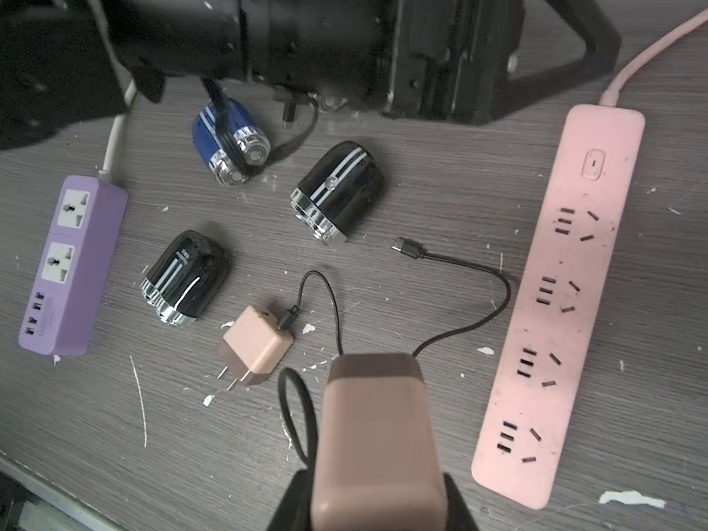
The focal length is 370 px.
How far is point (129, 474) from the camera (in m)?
0.325
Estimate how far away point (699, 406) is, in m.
0.215
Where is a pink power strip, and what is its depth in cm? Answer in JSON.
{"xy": [564, 275], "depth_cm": 22.3}
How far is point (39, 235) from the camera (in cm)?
41.4
